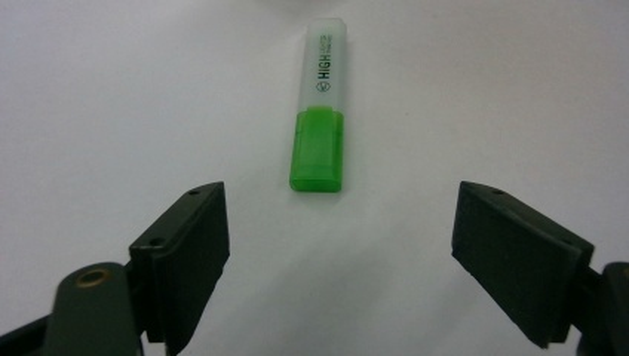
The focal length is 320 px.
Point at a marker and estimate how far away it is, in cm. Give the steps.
Location: (318, 146)
Endpoints: (299, 104), (341, 105)
Span in the image = sqrt((341 - 299)^2 + (105 - 104)^2) = 42 px
True span: about 2.3 cm
Distance from the camera = focal length * true span / span in the image = 320 * 2.3 / 42 = 17.5 cm
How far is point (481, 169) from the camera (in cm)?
16.1
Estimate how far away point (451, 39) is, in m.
0.215
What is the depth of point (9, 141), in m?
0.190
